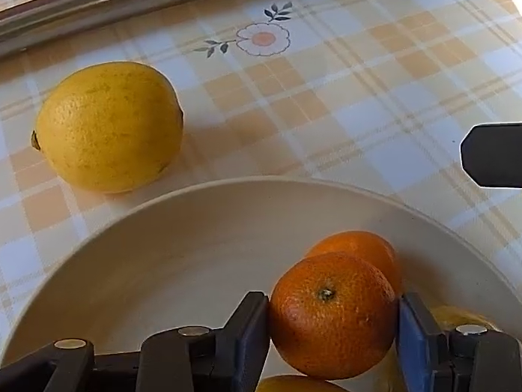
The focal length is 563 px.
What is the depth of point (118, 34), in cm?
30.1
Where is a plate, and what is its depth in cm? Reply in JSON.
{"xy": [161, 259], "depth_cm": 20.3}
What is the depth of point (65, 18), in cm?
27.9
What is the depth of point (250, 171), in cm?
25.3
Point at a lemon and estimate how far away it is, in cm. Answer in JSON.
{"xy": [108, 126], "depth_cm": 20.2}
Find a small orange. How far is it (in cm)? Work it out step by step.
Pixel: (333, 315)
Endpoints: (334, 252), (334, 380)
Size in pixels = 380 - 252 = 128 px
True size ~ 3.3 cm
Distance from the camera = focal length * true size / size in pixels = 563 * 3.3 / 128 = 14.5 cm
